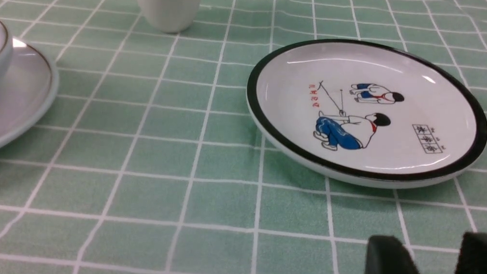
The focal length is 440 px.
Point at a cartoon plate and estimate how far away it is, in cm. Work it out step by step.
Position in the image: (362, 110)
Edge pixels: (248, 84), (485, 143)
Apparent size = sqrt((485 - 248)^2 + (143 - 84)^2) = 244 px
True size ≈ 18.5 cm
Distance = focal length * true size / apparent size = 440 * 18.5 / 244 = 33.4 cm
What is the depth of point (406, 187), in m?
0.291
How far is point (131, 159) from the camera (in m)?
0.313
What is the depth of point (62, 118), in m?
0.339
